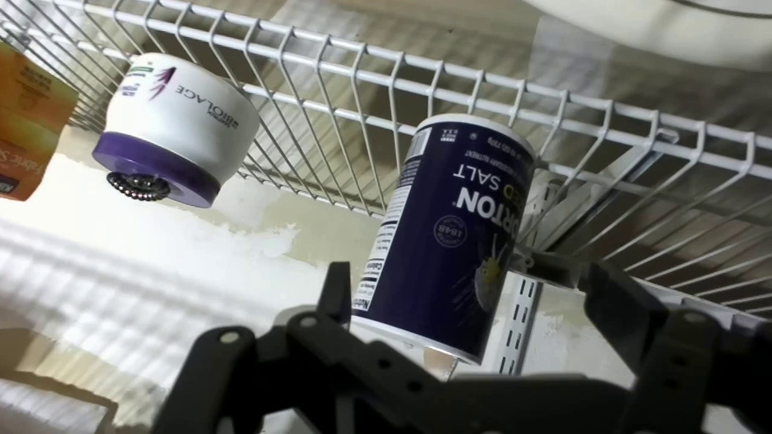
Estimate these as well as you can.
[request] Check the length of the Morton salt canister seen at (446, 242). Reply in plain English.
[reply] About 138 mm, I think.
[request] Determine the physical width of the Morton salt canister seen at (446, 242). Reply in plain English.
[reply] Around 78 mm, I'd say.
[request] Is the Morton salt canister seen at (446, 242) nearer the camera than the Biolage jar seen at (180, 117), or is it the reverse? Reply in plain English.
[reply] The nearer one is the Morton salt canister.
